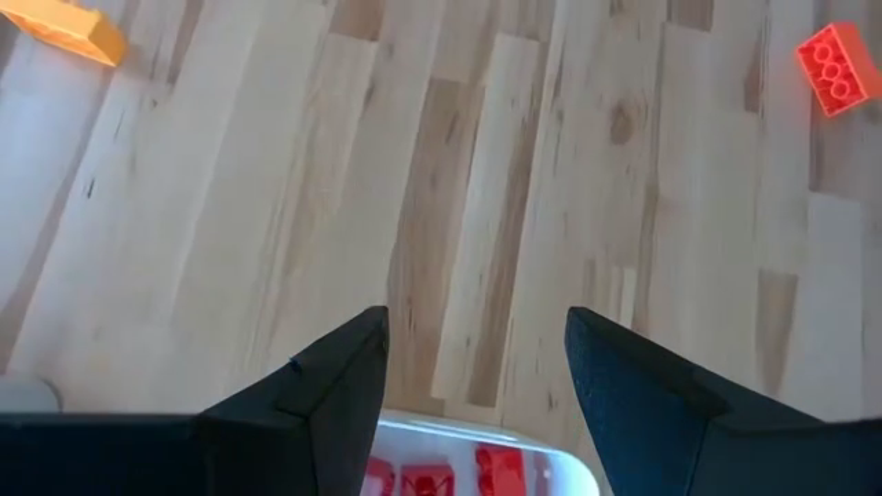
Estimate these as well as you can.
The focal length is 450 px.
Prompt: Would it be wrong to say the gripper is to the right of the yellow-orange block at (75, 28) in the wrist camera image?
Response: No.

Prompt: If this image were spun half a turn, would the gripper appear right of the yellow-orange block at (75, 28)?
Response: No.

